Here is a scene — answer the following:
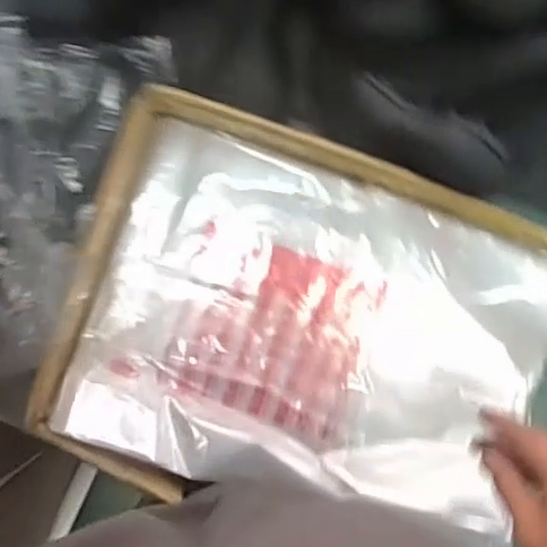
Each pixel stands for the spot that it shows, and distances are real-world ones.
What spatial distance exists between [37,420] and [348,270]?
0.969ft

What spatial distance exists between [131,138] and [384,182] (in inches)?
8.77

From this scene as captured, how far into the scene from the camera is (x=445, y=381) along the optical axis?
2.225 ft

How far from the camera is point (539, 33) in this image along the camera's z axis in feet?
2.198

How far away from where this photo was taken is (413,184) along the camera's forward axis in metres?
0.610

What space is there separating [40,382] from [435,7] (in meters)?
0.488

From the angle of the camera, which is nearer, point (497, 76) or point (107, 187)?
point (107, 187)

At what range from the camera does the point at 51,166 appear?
64.2 cm

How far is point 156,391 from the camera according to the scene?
0.647 metres

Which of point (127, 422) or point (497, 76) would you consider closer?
point (127, 422)

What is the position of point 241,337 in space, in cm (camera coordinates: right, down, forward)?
(-2.9, 5.8, 65.9)

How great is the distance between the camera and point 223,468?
639 millimetres

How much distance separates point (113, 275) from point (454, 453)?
355 millimetres

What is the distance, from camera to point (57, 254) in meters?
0.540

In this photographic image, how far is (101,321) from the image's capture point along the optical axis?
2.115ft

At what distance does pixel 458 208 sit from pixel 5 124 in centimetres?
39.0

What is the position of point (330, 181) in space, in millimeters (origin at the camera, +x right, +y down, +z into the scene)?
(52, -83, 638)

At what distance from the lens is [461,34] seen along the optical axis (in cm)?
66.0

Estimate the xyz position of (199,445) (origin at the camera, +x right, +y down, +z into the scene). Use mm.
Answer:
(-65, 151, 635)

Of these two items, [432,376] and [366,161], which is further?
[432,376]

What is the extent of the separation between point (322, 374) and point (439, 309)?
0.408ft
